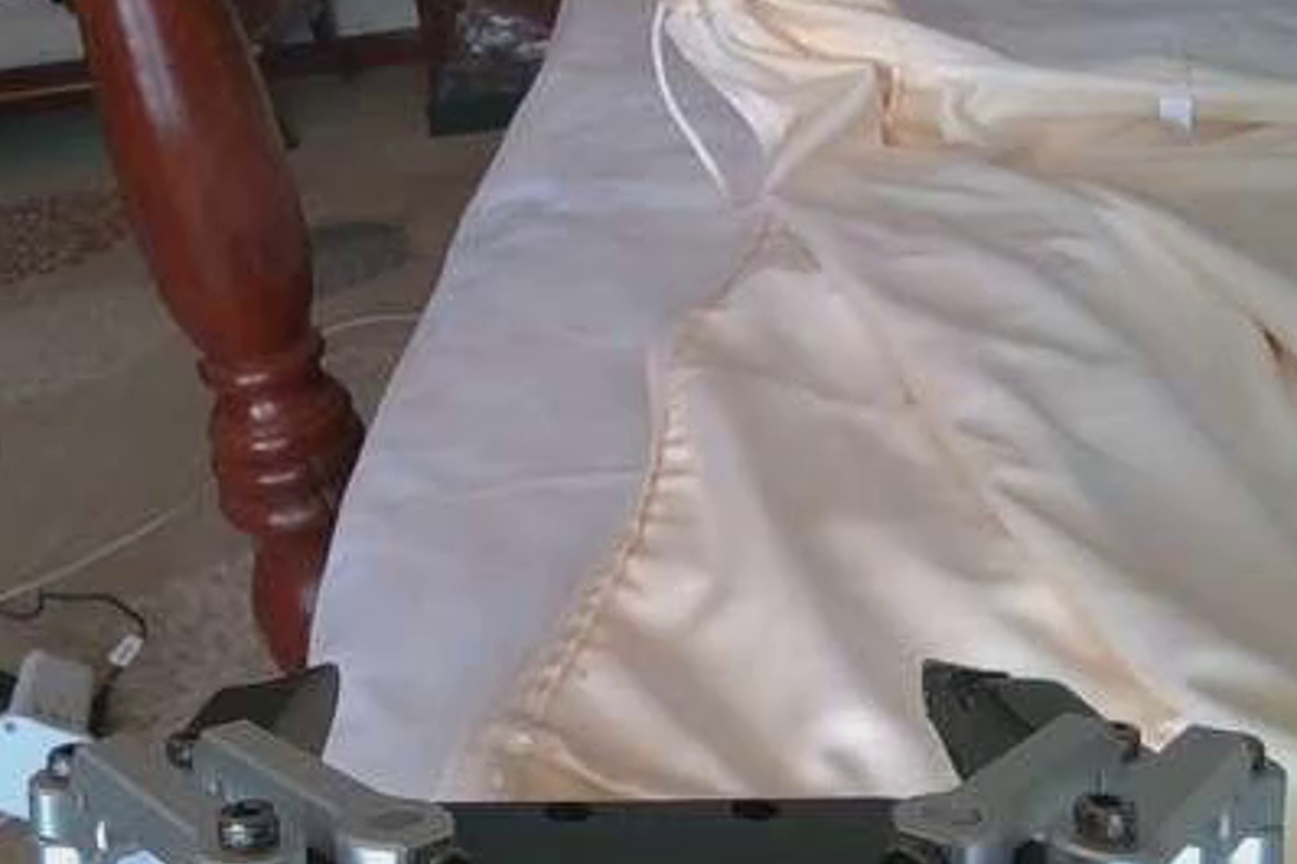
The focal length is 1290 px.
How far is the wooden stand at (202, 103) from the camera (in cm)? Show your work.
Actual size ≈ 8.8 cm
Endpoints: (107, 134), (263, 85)
Size in the image = √((263 - 107)² + (134 - 85)²) = 164 px
Distance from the camera = focal length × actual size / size in the image = 1290 × 8.8 / 164 = 69.2 cm
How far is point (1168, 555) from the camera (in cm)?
34.5
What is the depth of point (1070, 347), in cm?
44.5
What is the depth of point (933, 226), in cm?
50.5
